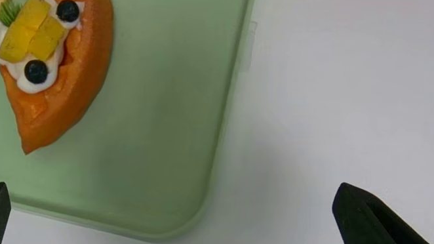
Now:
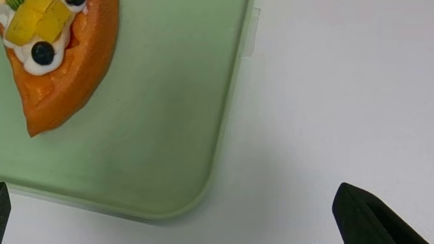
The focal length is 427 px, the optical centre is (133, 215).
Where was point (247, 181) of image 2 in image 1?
[245, 199]
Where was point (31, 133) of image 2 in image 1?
[26, 151]
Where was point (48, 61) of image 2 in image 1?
[42, 79]
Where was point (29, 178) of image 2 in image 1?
[25, 195]
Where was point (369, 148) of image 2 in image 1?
[368, 166]
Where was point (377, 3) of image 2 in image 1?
[376, 17]
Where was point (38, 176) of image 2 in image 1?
[34, 192]
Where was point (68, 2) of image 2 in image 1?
[61, 18]
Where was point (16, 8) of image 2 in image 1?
[8, 25]
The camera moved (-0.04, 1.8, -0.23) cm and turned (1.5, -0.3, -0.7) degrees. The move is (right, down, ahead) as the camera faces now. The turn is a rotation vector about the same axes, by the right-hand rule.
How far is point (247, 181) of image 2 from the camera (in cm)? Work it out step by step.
In image 1: (245, 199)
Lens distortion: small
Without the rotation = (245, 199) rotated by (-1.5, 0.3, 0.7) degrees = (247, 212)
Parallax in y = 212 - 181 = 31 px
Pixels from centre = 212 - 215 = -3 px
Depth = (focal length · move down - pixels from centre · move ahead) / parallax = (427 · 1.8 - (-3) · (-0.23)) / 31 = (768.6 - 0.69) / 31 = 767.91 / 31 = 24.8 cm
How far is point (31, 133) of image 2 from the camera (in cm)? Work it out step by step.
In image 1: (26, 151)
Lens distortion: small
Without the rotation = (26, 151) rotated by (-1.5, 0.3, 0.7) degrees = (29, 161)
Parallax in y = 161 - 133 = 28 px
Pixels from centre = 161 - 215 = -54 px
Depth = (focal length · move down - pixels from centre · move ahead) / parallax = (427 · 1.8 - (-54) · (-0.23)) / 28 = (768.6 - 12.42) / 28 = 756.18 / 28 = 27.0 cm
